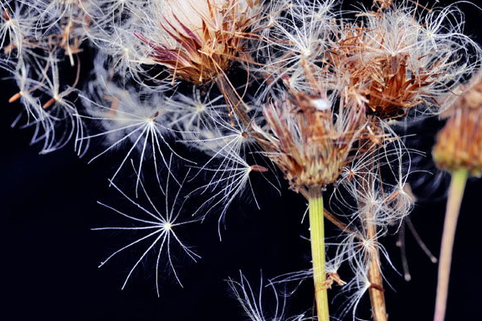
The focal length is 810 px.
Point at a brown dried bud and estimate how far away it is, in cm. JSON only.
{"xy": [312, 137], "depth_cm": 11.3}
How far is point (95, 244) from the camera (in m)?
0.156
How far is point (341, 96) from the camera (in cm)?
11.9
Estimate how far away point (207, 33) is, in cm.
12.2
